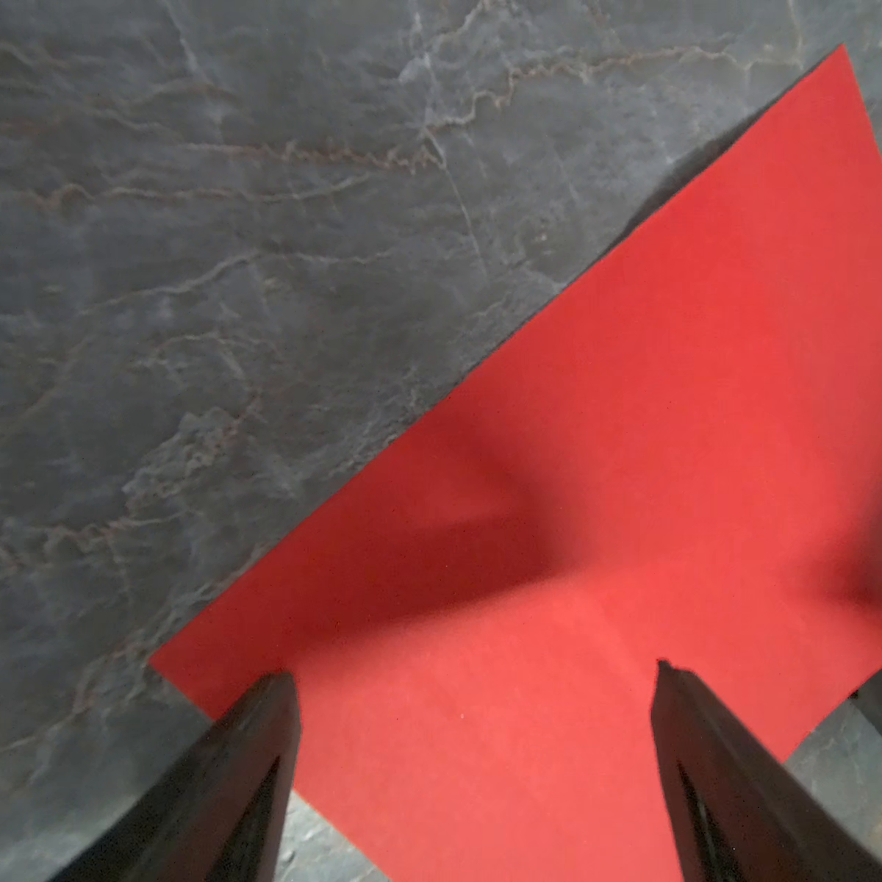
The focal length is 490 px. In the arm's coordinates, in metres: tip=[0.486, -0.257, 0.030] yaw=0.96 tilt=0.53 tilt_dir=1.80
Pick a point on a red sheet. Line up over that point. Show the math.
Red sheet: pixel (696, 479)
Spot straight below the gripper: (444, 671)
Error right in the picture ≈ 0.067 m
Error up in the picture ≈ 0.035 m
Picture right, in the arm's axes = (cos(yaw), sin(yaw)) = (cos(0.96), sin(0.96)) = (0.574, 0.819)
Picture up, in the arm's axes = (-sin(yaw), cos(yaw)) = (-0.819, 0.574)
Move = error right · picture right + error up · picture up = 0.067 · (0.574, 0.819) + 0.035 · (-0.819, 0.574) = (0.010, 0.075) m
Goal = tip + move = (0.486, -0.257) + (0.010, 0.075) = (0.496, -0.182) m
Distance to move = √(0.010² + 0.075²) = 0.076 m
Already lined up (within 0.02 m)? 0.076 ≥ 0.02, so no
